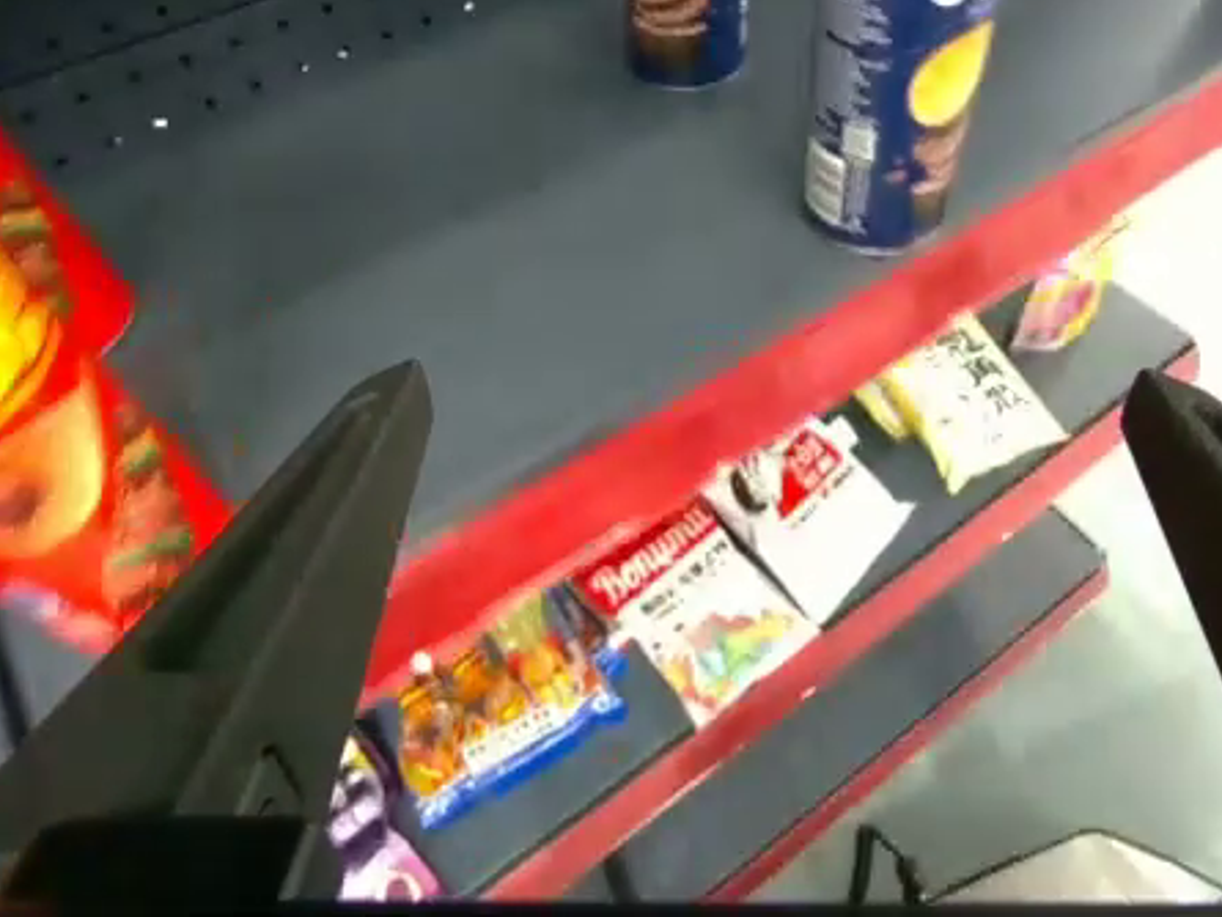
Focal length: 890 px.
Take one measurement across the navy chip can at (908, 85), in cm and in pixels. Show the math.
True size ~ 6.0 cm
Endpoints: (817, 74), (973, 93)
Size in pixels = sqrt((973 - 817)**2 + (93 - 74)**2) = 157 px
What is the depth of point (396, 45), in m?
0.495
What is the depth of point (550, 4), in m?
0.524
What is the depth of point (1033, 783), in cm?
110.8
